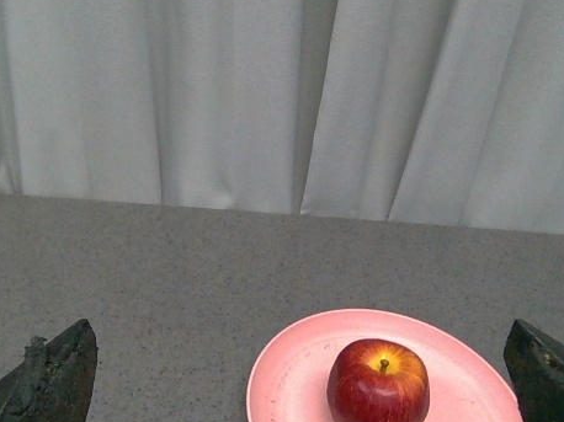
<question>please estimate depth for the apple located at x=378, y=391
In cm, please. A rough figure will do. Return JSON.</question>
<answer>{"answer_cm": 35}</answer>
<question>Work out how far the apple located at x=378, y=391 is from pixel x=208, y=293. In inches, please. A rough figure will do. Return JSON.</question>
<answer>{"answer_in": 10}</answer>
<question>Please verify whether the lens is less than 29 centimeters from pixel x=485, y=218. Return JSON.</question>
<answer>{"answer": false}</answer>
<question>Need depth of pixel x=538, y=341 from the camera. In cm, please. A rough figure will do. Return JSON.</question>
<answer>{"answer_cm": 9}</answer>
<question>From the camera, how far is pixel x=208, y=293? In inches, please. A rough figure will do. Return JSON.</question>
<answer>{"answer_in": 21}</answer>
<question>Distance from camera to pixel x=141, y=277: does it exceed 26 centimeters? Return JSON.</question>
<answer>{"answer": true}</answer>
